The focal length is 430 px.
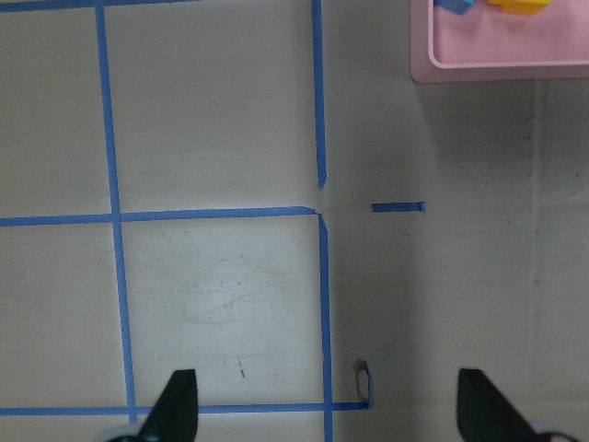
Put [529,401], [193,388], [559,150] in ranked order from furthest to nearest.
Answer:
[529,401] > [559,150] > [193,388]

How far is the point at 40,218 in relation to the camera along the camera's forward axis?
0.50 metres

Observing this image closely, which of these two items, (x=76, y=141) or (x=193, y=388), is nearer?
(x=193, y=388)

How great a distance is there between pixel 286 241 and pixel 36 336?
0.33 metres

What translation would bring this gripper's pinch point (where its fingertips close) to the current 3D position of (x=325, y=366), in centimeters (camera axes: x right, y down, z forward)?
(2.2, 11.5, 35.1)

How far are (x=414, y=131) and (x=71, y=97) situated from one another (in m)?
0.39

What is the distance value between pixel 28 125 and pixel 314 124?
1.076 ft

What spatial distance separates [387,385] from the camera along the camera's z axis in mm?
512

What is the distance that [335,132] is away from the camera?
482mm

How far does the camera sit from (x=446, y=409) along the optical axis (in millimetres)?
513

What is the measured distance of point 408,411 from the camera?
0.51m

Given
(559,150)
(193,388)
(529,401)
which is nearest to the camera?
(193,388)

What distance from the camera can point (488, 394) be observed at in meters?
0.12

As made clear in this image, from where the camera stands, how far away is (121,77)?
1.579 feet

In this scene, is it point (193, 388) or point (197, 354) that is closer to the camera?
point (193, 388)

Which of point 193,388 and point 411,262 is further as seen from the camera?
point 411,262

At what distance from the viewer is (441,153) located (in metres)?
0.48

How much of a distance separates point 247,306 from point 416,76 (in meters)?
0.32

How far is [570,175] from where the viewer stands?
47.9 centimetres

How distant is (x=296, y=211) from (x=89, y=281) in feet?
0.85

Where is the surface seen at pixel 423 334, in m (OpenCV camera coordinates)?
(0.150, 0.132, 0.504)

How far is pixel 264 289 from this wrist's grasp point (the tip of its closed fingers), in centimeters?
34.8

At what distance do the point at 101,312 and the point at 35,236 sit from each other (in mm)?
119

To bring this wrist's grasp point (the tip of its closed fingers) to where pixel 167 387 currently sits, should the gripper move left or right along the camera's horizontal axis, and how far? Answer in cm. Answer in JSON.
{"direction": "left", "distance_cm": 5.2}

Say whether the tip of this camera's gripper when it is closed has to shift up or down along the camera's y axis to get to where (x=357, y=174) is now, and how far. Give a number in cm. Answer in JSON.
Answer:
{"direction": "up", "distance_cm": 11.2}

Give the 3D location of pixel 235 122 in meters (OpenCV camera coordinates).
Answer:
(-0.070, -0.114, 0.484)

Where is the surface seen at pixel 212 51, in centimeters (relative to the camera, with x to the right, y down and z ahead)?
(-9.4, -19.1, 47.6)
